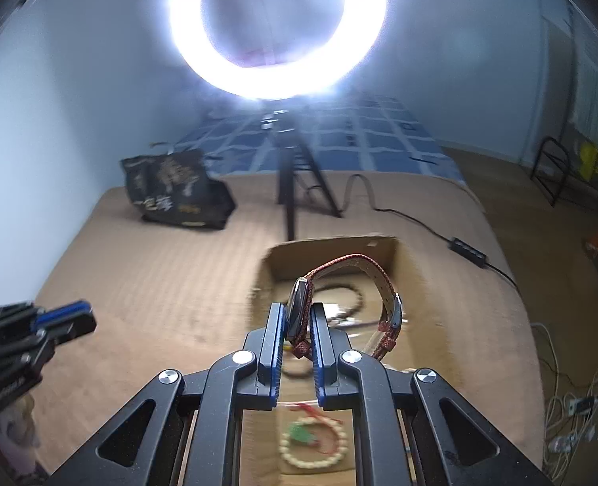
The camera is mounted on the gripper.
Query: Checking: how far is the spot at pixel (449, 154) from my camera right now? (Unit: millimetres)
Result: 1312 mm
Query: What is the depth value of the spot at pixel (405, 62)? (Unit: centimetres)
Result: 106.9 cm
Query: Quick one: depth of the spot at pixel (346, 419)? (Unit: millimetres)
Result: 190 mm
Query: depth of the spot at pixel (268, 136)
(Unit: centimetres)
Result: 74.9 cm
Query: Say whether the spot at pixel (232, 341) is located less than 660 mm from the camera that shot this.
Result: yes
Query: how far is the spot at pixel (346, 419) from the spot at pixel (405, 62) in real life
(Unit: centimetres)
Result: 165.0 cm
